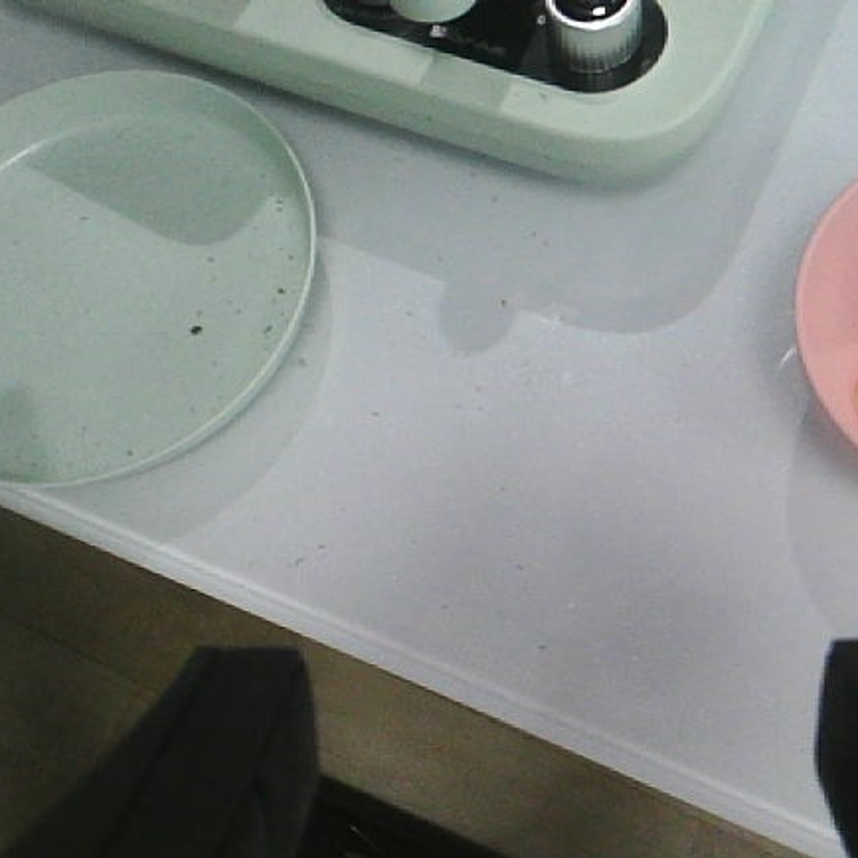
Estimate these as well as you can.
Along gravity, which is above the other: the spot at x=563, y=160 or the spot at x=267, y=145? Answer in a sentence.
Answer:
It's the spot at x=563, y=160.
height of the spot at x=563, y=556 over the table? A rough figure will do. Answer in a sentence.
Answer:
Its height is 0mm.
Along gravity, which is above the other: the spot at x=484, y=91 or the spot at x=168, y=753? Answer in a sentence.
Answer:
The spot at x=168, y=753 is higher.
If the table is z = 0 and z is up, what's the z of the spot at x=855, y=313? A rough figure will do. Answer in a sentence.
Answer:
It's 25mm up.
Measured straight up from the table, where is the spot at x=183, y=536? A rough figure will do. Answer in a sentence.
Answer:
It's 0mm up.
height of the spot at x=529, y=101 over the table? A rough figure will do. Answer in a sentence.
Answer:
It's 61mm up.
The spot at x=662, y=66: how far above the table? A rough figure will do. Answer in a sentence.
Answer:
Its height is 61mm.
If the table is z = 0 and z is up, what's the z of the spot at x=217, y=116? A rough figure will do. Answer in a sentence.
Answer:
It's 15mm up.
